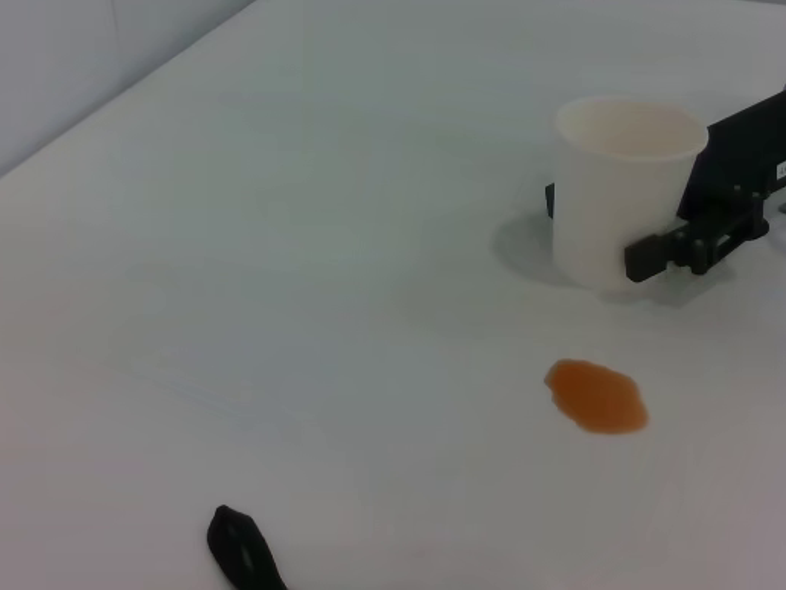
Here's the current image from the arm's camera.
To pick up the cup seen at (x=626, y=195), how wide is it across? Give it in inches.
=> 2.3 inches
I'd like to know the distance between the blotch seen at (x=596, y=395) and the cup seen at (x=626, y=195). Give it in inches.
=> 3.6 inches
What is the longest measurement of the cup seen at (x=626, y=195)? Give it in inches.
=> 3.7 inches
